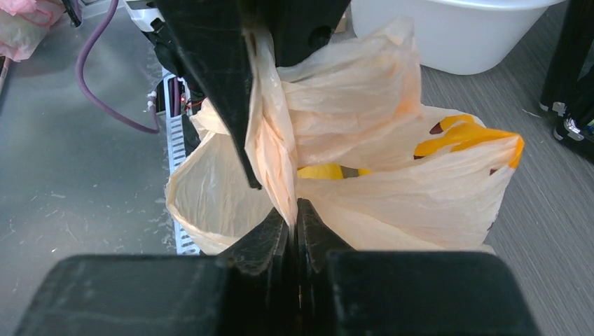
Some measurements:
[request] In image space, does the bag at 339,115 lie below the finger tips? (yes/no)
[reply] No
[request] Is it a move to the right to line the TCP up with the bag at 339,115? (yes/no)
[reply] Yes
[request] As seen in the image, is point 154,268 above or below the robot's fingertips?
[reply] Below
